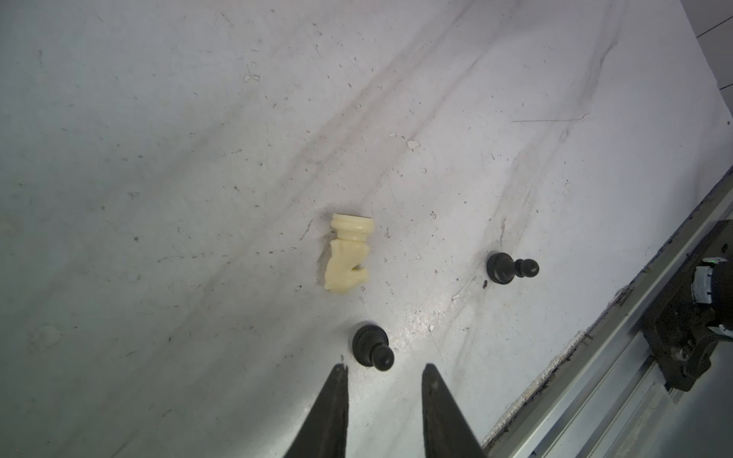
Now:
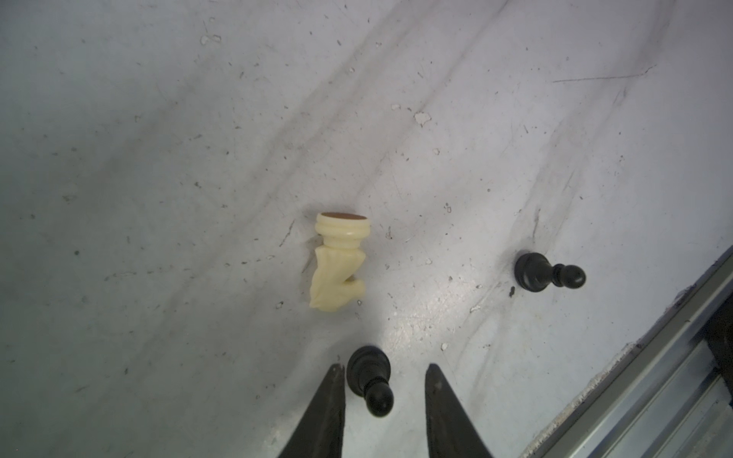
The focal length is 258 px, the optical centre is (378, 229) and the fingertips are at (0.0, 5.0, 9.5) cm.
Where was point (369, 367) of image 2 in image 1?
[372, 338]
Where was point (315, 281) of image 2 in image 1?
[329, 267]
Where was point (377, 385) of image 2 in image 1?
[379, 347]
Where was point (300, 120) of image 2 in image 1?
[318, 142]
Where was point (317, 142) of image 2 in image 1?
[331, 159]
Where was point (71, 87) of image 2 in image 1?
[142, 109]
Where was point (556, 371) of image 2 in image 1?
[522, 352]
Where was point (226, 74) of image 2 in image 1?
[263, 104]
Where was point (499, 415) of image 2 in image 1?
[477, 389]
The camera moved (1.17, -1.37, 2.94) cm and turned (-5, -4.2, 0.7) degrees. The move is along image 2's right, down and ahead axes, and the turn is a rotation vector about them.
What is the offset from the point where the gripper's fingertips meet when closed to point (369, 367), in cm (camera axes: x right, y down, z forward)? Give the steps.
Match in image 1: (372, 338)
Lens distortion: small
With the camera's turn undone = (372, 338) rotated by (5, 4.2, -0.7) degrees = (392, 312)
Disparity in y = 312 − 367 = -55 px
Pixels from centre = 312 − 229 = 83 px
Depth = (focal length × move down − pixels from centre × move ahead) ÷ disparity = (258 × (-1.37) − 83 × 2.94) ÷ (-55) = (-353.46 − 244.02) ÷ (-55) = -597.48 ÷ (-55) = 10.9 cm
Right of the camera ≈ -0.4 cm
Down from the camera ≈ 5.4 cm
Offset = (right, down, depth) − fingertips = (-0.4, 5.4, 10.9) − (0.0, 5.0, 9.5) = (-0.4, 0.4, 1.4) cm
Would closing now pinch that exact spot? maybe
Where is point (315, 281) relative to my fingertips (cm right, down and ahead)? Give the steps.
Match in image 1: (329, 267)
Lens distortion: small
With the camera's turn undone = (329, 267) rotated by (5, 4.2, -0.7) degrees = (349, 244)
Disparity in y = 244 − 281 = -37 px
Pixels from centre = 244 − 229 = 15 px
Depth = (focal length × move down − pixels from centre × move ahead) ÷ disparity = (258 × (-1.37) − 15 × 2.94) ÷ (-37) = (-353.46 − 44.1) ÷ (-37) = -397.56 ÷ (-37) = 10.7 cm
Right of the camera ≈ -2.6 cm
Down from the camera ≈ 2.0 cm
Offset = (right, down, depth) − fingertips = (-2.6, 2.0, 10.7) − (0.0, 5.0, 9.5) = (-2.6, -3.0, 1.2) cm
Would closing now pinch that exact spot? no
